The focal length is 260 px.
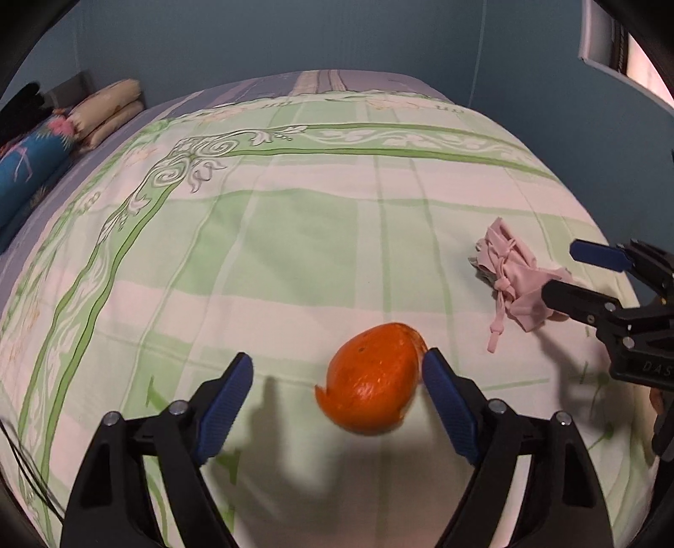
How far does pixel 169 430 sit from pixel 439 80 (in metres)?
1.672

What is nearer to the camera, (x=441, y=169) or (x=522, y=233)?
(x=522, y=233)

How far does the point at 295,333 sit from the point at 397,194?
0.543 feet

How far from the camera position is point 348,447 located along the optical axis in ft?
0.374

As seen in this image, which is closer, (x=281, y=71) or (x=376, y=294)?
(x=376, y=294)

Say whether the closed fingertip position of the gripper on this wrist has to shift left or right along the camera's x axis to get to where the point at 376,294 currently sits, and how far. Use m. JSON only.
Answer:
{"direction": "right", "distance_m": 0.027}

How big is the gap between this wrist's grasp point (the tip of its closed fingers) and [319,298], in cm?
5.1

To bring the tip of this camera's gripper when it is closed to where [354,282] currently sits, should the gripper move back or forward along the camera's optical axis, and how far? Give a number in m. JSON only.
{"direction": "forward", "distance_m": 0.048}

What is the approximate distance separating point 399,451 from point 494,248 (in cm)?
15.1

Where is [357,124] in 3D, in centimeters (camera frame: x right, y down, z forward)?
(3.1, -24.3, 33.5)

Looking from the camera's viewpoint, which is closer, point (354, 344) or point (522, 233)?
point (354, 344)

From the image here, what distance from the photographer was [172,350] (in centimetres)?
14.6

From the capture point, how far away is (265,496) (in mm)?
96

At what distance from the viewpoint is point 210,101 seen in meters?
0.750

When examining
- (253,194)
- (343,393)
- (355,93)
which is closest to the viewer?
(343,393)

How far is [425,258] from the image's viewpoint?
19.1cm

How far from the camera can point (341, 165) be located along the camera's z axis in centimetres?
26.9

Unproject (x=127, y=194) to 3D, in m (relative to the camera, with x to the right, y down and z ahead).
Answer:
(-0.314, -0.138, 0.273)

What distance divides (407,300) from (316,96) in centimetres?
49.9

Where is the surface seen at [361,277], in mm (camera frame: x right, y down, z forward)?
(17, -7, 181)

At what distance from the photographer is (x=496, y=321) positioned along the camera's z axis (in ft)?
0.502

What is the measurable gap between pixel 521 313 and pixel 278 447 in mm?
173

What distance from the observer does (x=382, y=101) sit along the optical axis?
40.6cm

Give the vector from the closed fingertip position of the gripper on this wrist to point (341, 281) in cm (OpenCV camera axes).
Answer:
(0.4, -3.8, 4.9)

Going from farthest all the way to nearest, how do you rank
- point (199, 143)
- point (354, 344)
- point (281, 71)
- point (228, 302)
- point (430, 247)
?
point (281, 71)
point (199, 143)
point (430, 247)
point (228, 302)
point (354, 344)

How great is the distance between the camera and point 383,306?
0.550 feet

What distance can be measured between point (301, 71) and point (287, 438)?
157.8 centimetres
